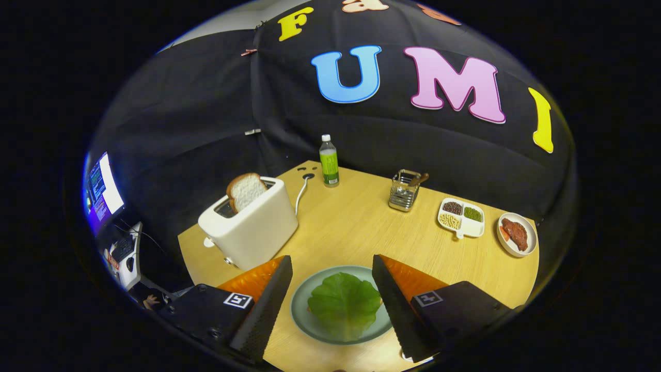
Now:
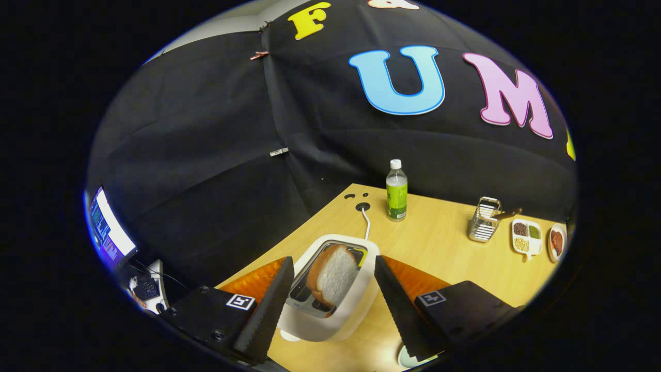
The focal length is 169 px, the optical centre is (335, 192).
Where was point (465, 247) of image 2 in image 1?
[383, 213]
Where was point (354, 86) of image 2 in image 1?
[313, 80]
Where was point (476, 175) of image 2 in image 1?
[408, 154]
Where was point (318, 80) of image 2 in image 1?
[288, 75]
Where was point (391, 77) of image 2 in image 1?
[339, 73]
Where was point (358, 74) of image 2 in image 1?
[316, 71]
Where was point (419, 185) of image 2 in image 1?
[358, 162]
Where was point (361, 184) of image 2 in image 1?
[314, 160]
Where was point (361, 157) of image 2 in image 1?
[315, 138]
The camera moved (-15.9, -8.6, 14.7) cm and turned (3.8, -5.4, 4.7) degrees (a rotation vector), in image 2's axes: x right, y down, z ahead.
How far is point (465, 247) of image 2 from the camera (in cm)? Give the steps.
Match in image 1: (383, 213)
Lens distortion: too large to triangulate
Depth: about 33.2 cm
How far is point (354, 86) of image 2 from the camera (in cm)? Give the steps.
Match in image 1: (313, 80)
Lens distortion: too large to triangulate
Depth: about 50.4 cm
